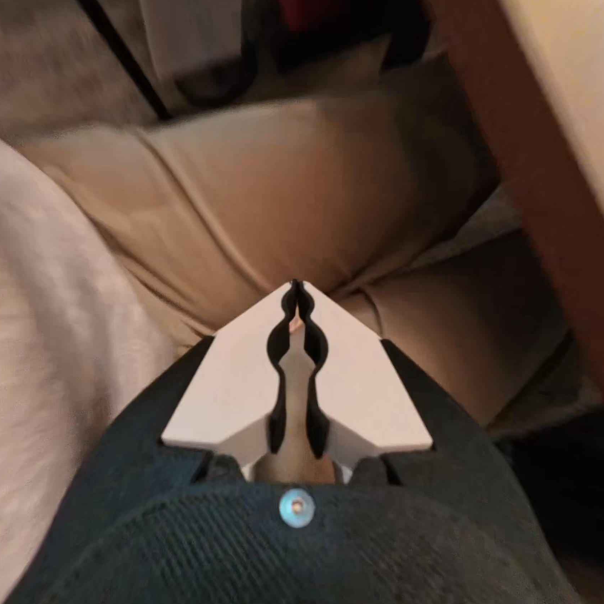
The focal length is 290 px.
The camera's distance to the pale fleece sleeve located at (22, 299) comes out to 4.2 inches.
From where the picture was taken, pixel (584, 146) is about 3.8 inches away.
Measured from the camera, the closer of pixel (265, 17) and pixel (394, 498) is pixel (394, 498).
